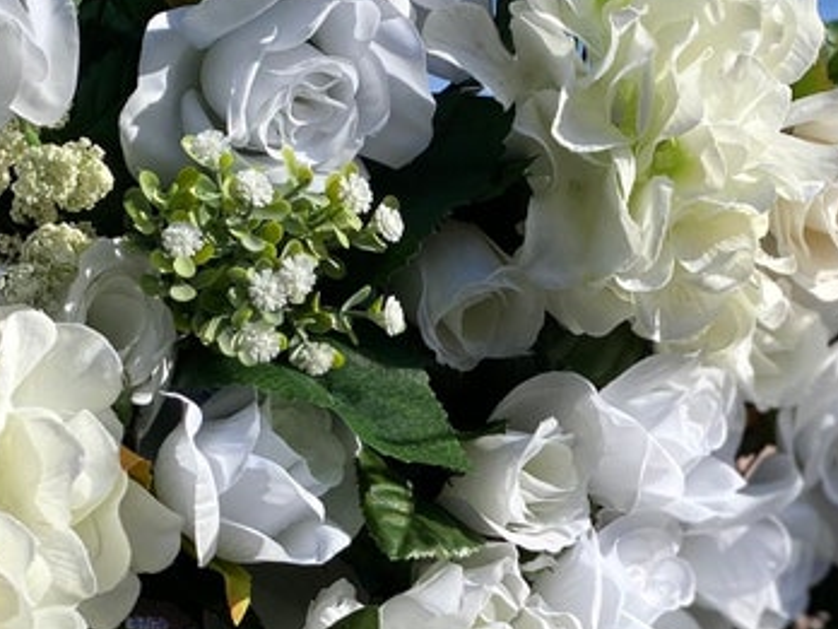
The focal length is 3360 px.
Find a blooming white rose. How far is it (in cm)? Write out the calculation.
Location: (280, 73)
Endpoints: (136, 87), (427, 61)
Size in the image = sqrt((427 - 136)**2 + (87 - 61)**2) = 292 px
Real size ~ 7.4 cm
Depth = focal length * real size / size in the image = 3360 * 7.4 / 292 = 85.2 cm
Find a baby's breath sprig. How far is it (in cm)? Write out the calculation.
Location: (266, 254)
Endpoints: (133, 191), (400, 319)
Size in the image = sqrt((400 - 133)**2 + (319 - 191)**2) = 296 px
Real size ~ 7.4 cm
Depth = focal length * real size / size in the image = 3360 * 7.4 / 296 = 84.0 cm
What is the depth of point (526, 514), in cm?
89.5
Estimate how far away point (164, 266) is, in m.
0.84
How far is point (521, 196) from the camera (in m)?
0.92
